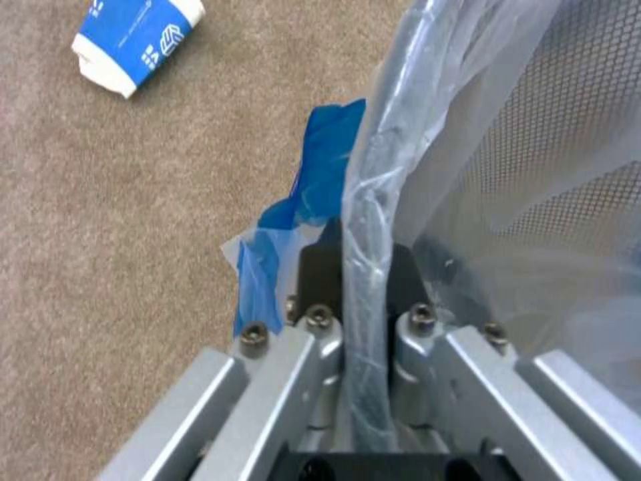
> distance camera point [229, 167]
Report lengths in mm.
It's about 355 mm away.
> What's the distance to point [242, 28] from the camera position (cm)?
It's roughly 39.0 cm from the lens.
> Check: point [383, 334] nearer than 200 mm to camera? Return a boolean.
True
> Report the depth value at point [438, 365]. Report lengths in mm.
It's about 87 mm away.
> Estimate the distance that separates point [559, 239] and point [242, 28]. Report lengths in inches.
The distance is about 14.3 in.
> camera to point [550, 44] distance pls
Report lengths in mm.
Depth: 158 mm.
